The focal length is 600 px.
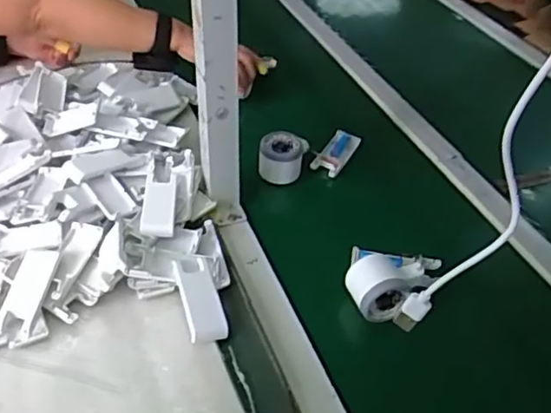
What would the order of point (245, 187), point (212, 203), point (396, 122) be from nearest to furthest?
point (212, 203), point (245, 187), point (396, 122)

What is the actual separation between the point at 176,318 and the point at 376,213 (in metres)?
0.33

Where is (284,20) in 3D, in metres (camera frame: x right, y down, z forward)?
(0.018, -0.381, 1.239)

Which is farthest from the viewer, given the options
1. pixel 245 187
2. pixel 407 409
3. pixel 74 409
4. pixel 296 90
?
pixel 296 90

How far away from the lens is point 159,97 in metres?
0.95

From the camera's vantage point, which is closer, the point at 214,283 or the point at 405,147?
the point at 214,283

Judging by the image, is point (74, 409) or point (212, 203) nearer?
point (74, 409)

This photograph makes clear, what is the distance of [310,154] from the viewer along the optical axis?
86.9 centimetres

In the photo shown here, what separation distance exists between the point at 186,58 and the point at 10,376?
546 millimetres

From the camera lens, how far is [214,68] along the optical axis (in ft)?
2.17

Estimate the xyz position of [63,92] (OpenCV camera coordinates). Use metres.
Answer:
(-0.313, -0.169, 0.890)

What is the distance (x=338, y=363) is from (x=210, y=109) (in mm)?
322

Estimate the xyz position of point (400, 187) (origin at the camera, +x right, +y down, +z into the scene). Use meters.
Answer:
(0.178, -0.027, 0.862)

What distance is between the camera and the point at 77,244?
0.69 m

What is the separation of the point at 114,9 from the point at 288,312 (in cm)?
57.9

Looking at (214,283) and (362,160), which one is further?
(362,160)

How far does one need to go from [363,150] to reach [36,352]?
0.55 metres

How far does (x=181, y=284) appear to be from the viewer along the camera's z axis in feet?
2.16

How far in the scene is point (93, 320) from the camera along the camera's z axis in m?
0.63

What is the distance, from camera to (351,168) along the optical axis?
2.946ft

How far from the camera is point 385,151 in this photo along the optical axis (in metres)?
0.93

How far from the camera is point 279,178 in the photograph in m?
0.83

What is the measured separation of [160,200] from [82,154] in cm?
12.6
